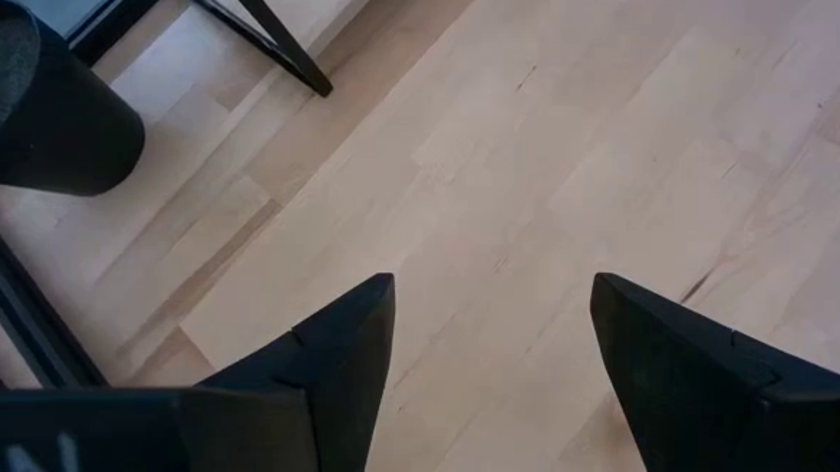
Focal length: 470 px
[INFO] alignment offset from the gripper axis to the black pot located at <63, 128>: Left by 26.0cm and up by 0.9cm
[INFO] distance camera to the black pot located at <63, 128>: 29.7cm
